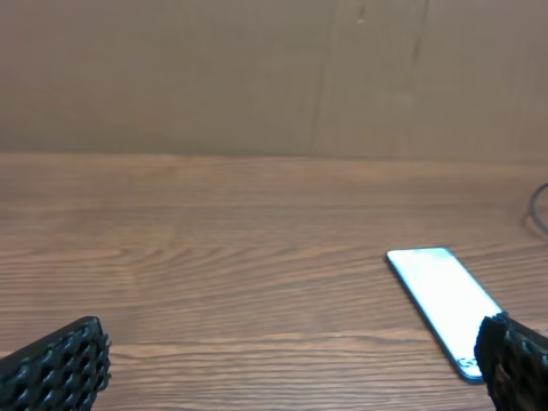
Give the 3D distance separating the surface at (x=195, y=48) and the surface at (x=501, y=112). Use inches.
20.6

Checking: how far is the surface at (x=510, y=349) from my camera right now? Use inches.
3.2

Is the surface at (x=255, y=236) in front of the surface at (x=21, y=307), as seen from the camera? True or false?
false

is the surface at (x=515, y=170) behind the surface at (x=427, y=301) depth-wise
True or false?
true

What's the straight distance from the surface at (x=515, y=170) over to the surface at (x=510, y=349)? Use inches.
26.9

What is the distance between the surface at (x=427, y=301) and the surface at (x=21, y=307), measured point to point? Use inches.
13.9

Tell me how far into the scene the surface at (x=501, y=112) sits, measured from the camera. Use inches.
24.9

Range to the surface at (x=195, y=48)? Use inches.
21.2

